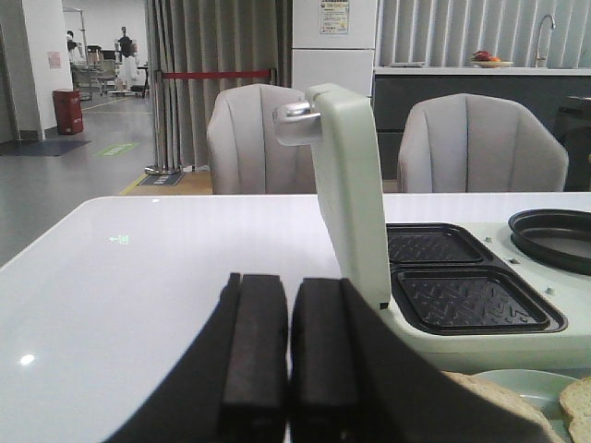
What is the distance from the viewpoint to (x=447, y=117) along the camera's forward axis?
55.29 inches

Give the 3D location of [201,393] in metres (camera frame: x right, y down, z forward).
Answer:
(-0.015, 0.030, 0.072)

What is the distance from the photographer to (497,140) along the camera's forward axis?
1.386 m

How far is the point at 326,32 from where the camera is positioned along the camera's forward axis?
3.161m

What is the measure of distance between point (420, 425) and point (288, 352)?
37 mm

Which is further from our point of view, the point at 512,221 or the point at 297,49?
the point at 297,49

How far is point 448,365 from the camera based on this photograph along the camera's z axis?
1.226 ft

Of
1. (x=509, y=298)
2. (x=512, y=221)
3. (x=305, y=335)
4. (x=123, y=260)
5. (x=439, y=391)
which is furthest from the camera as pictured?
(x=123, y=260)

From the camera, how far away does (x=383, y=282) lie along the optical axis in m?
0.344

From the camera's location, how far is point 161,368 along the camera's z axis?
0.412 meters

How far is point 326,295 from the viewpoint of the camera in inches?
4.18

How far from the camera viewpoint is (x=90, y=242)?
2.263ft

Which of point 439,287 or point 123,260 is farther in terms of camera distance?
point 123,260

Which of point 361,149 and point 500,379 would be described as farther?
point 500,379

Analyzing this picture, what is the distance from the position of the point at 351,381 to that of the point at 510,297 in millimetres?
405

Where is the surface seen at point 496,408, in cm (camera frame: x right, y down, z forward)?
(3.0, 3.2, 7.0)

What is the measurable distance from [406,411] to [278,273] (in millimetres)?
532

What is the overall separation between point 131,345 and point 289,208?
0.449m

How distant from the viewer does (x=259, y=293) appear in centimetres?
10.5

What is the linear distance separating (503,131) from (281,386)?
4.816 feet

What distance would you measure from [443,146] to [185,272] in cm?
103.5

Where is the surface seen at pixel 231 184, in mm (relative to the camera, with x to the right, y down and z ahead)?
(-242, -63, 1684)

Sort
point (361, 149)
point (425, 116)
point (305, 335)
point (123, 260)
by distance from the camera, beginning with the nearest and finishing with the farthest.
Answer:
point (305, 335) → point (361, 149) → point (123, 260) → point (425, 116)
